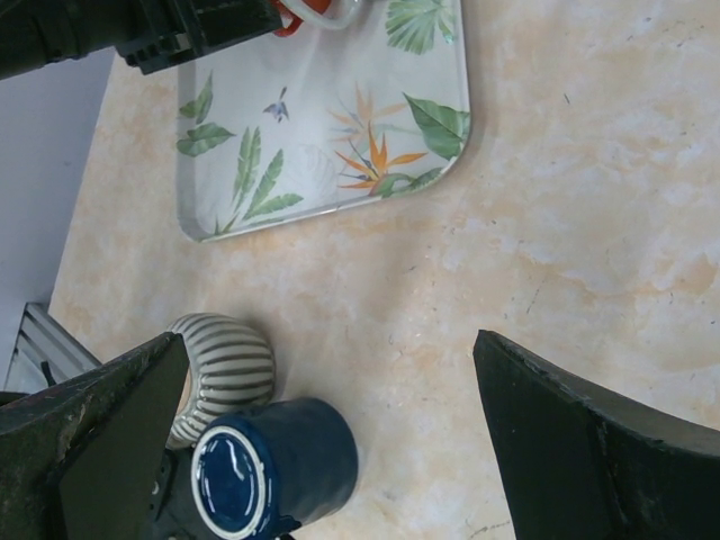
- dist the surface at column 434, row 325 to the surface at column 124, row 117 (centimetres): 48.5
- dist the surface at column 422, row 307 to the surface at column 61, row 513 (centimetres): 27.5
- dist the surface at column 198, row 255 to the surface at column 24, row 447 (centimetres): 42.6
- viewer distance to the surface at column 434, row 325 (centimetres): 33.1
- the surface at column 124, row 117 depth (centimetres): 58.9
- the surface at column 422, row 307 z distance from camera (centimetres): 33.7
